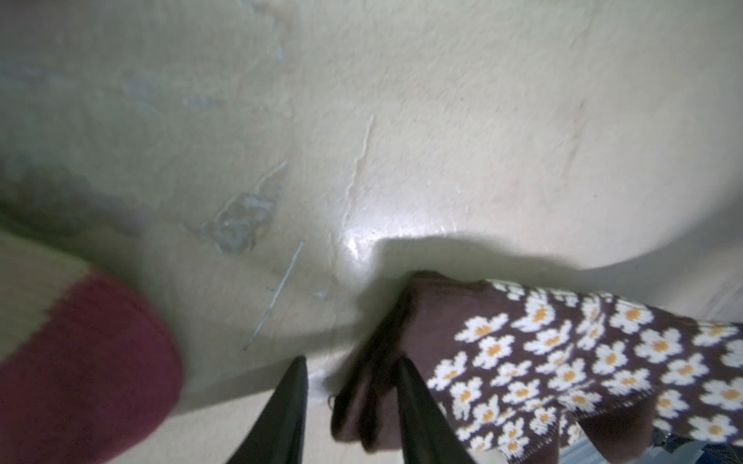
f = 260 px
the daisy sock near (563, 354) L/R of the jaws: Right.
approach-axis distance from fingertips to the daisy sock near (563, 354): 2 cm.
